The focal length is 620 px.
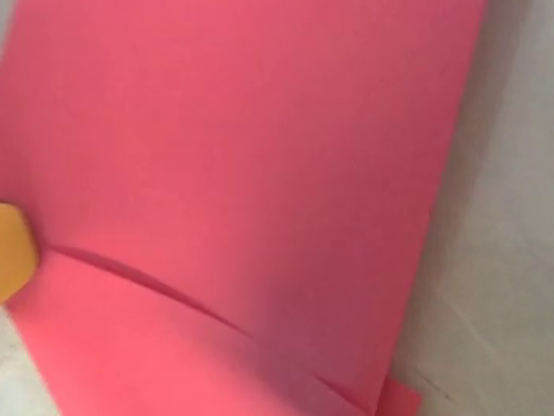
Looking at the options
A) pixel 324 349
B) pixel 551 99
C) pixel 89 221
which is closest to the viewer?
pixel 551 99

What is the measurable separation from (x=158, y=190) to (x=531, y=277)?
67 mm

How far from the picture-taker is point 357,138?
98mm

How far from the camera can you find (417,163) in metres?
0.09

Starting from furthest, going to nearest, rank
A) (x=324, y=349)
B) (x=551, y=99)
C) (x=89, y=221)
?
(x=89, y=221) → (x=324, y=349) → (x=551, y=99)

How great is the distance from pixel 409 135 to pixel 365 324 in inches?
1.21

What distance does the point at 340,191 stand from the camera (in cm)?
10.1

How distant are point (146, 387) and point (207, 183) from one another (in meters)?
0.05

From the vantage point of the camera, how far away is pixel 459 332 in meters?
0.09

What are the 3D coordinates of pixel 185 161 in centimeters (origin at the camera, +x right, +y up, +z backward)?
(-1.7, 0.9, -11.6)

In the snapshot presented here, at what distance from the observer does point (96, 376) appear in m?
0.14

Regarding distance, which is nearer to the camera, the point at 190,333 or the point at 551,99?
the point at 551,99

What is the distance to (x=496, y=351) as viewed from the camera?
0.09 meters

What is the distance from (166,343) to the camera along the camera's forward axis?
0.409 feet

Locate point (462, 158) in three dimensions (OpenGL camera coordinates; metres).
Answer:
(0.026, 0.007, -0.090)

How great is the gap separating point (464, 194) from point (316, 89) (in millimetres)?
28

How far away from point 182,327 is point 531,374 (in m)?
0.06

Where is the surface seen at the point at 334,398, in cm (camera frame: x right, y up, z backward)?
(0.9, -3.2, -10.4)

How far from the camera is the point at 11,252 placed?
11.5 centimetres

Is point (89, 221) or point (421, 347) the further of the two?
point (89, 221)

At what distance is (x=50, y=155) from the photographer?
13.5 centimetres

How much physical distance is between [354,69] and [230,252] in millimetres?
39

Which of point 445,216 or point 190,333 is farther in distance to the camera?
point 190,333
